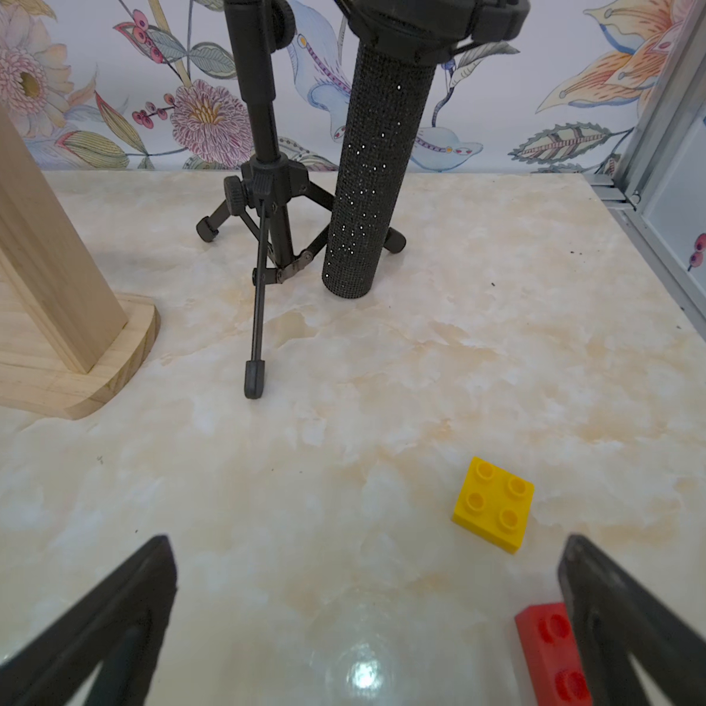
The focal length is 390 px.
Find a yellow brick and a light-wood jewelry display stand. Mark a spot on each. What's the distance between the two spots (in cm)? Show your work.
Yellow brick: at (494, 501), depth ≈ 19.3 cm
Light-wood jewelry display stand: at (23, 336), depth ≈ 25.2 cm
Offset across the image ≈ 29.2 cm
Depth offset = 25.2 - 19.3 = 5.9 cm
Straight-line distance = √(offset across the image² + depth offset²) = √(29.2² + 5.9²) = 29.8 cm
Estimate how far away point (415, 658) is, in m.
0.162
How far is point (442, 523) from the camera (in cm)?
19.6
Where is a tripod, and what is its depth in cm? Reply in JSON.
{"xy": [270, 182], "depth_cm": 23.2}
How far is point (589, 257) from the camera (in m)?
0.335
